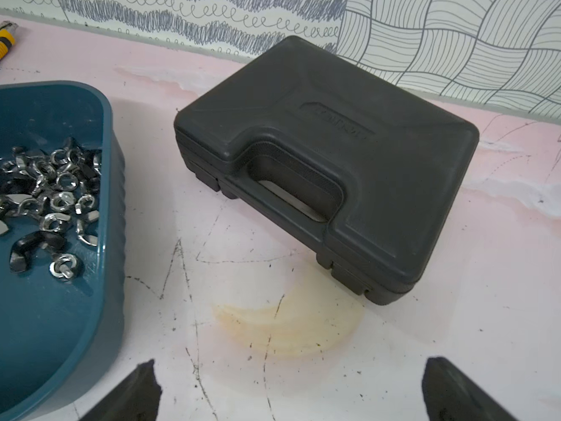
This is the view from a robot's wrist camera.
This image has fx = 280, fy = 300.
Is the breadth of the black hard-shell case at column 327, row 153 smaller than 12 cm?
no

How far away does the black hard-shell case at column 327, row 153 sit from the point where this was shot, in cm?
23.3 cm

